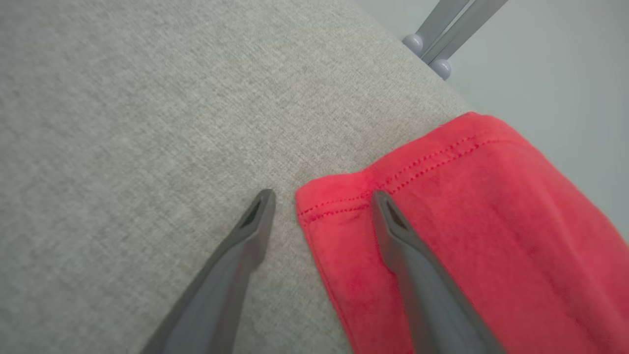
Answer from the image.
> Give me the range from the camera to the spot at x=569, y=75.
~13.2 inches.
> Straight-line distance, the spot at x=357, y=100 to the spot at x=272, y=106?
~2.1 inches.
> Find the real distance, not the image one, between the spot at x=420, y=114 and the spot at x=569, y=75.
~14.4 inches.
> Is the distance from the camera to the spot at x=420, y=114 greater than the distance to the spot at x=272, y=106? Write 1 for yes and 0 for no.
1
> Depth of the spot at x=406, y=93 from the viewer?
~6.3 inches.
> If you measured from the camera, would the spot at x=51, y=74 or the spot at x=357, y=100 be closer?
The spot at x=51, y=74.
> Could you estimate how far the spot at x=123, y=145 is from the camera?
~3.5 inches.
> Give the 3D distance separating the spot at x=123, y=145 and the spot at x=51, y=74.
~1.6 inches.
